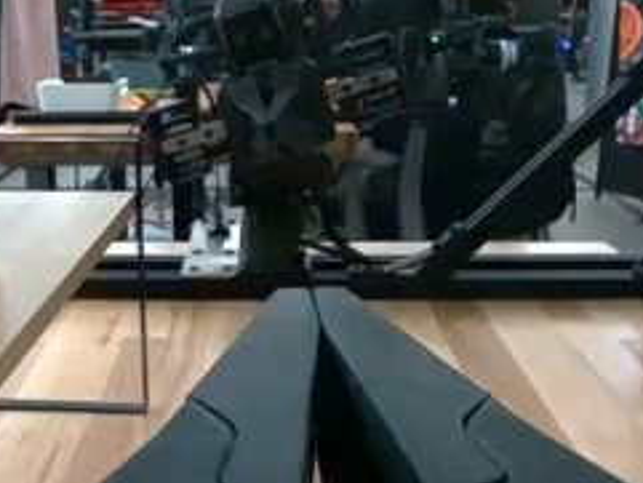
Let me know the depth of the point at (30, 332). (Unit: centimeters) 32
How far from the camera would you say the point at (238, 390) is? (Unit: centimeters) 8
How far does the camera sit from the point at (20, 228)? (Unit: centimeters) 44
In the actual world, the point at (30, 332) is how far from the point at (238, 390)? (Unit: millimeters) 266
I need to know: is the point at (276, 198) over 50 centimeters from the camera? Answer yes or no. yes
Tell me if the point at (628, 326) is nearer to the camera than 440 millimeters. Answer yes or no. no
